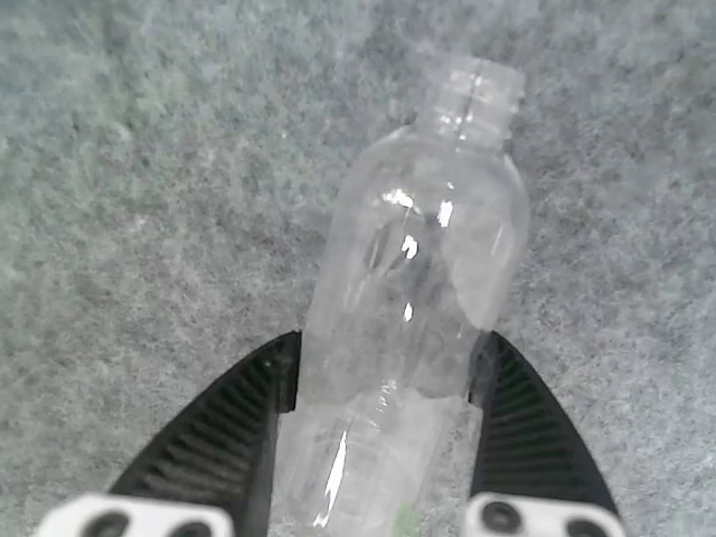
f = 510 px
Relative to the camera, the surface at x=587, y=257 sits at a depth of 0.14 m.
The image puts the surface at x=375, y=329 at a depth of 0.13 m.
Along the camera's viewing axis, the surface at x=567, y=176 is 0.13 m out.
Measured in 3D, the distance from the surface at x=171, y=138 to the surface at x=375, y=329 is 0.07 m.
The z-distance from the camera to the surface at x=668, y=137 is 0.13 m.
